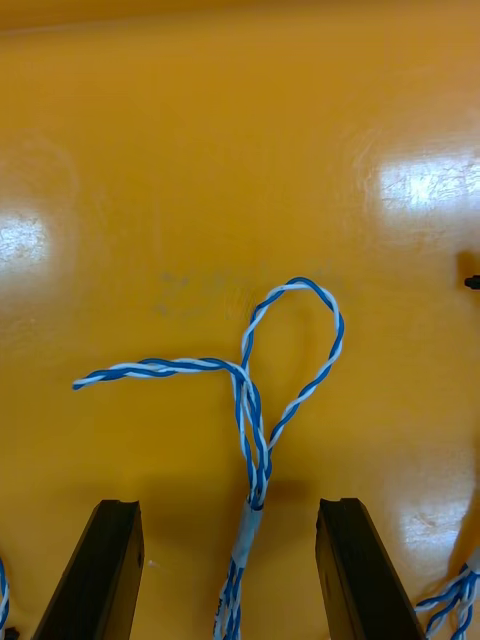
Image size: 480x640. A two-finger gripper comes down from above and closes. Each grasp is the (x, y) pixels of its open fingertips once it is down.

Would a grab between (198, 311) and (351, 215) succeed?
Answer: No

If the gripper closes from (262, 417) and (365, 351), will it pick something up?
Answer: No

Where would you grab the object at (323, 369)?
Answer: [[230, 362], [382, 275]]

